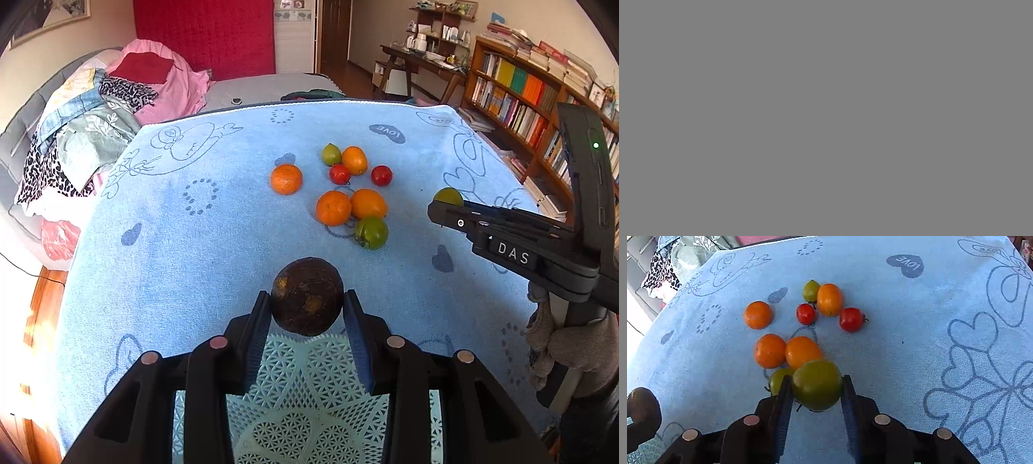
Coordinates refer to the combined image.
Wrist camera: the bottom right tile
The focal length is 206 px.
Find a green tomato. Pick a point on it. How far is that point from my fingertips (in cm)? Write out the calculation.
Where the fingertips would meet: pixel (816, 387), depth ≈ 12.9 cm
Green tomato: pixel (817, 385), depth ≈ 10.7 cm
Forward = object depth - fingertip depth = 10.7 - 12.9 = -2.2 cm
Right of the fingertips ≈ 0.0 cm
Down from the fingertips ≈ -0.7 cm
Straight-line distance = sqrt(forward^2 + right^2 + down^2) = sqrt((-2.2)^2 + 0.0^2 + (-0.7)^2) = 2.3 cm
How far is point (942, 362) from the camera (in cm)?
18.0
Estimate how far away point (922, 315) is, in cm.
22.6
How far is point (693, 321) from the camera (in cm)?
33.3
